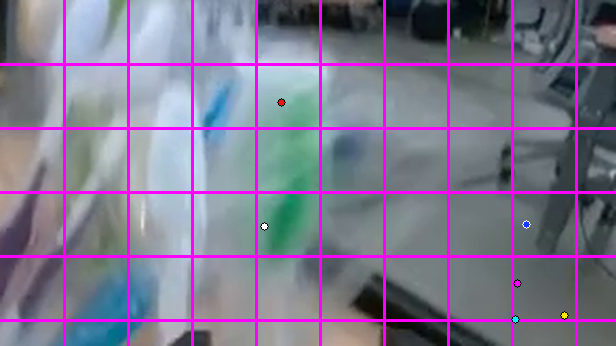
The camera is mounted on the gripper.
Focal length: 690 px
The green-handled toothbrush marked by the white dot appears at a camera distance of 15 centimetres.
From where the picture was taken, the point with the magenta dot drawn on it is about 242 centimetres away.
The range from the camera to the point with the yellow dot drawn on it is 226 centimetres.
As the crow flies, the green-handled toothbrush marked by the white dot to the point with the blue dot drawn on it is 296 centimetres.
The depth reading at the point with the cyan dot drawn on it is 218 centimetres.
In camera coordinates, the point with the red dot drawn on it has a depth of 16 centimetres.
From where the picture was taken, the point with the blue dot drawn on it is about 296 centimetres away.
